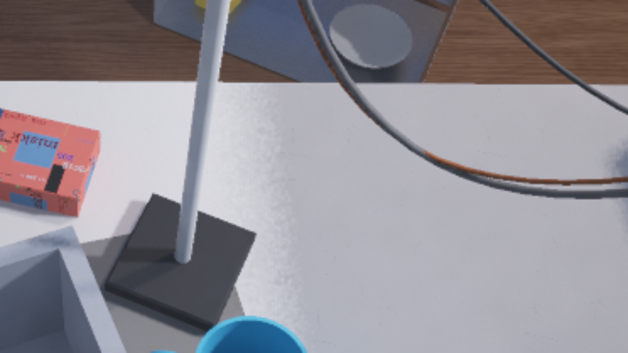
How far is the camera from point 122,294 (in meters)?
0.747

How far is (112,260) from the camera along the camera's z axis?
0.769 metres

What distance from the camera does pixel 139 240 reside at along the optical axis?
2.516 ft

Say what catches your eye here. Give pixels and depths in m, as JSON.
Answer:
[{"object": "box", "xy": [36, 162], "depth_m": 0.777}]

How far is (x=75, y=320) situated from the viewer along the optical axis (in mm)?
660
